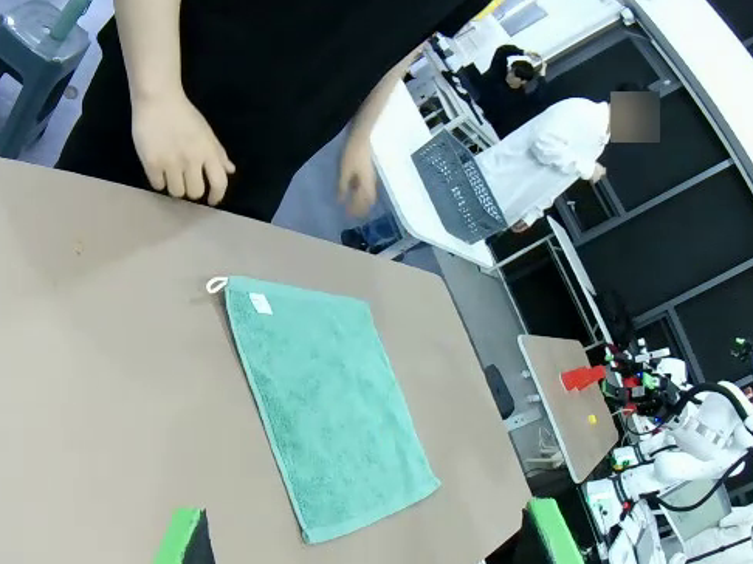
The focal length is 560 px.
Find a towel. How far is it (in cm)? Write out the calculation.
Pixel: (327, 408)
Endpoints: (290, 285), (375, 521)
Size in the image = √((375 − 290)² + (521 − 285)²) = 251 px
Real size ≈ 34.6 cm
Distance = focal length × real size ÷ size in the image = 560 × 34.6 ÷ 251 = 77.2 cm
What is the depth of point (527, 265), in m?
4.00
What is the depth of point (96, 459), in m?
0.44
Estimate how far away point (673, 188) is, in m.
3.65
